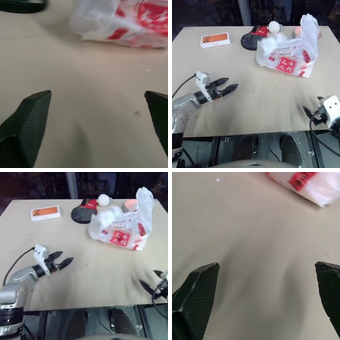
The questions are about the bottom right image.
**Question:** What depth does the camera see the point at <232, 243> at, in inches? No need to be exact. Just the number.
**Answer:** 6

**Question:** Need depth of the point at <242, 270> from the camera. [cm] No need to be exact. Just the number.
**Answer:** 13

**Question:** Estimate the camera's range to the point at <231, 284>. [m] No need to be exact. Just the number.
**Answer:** 0.12

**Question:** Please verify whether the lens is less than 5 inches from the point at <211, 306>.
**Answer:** yes

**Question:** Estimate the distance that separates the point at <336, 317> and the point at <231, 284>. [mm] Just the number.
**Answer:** 80

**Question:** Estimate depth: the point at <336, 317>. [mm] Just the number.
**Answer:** 74

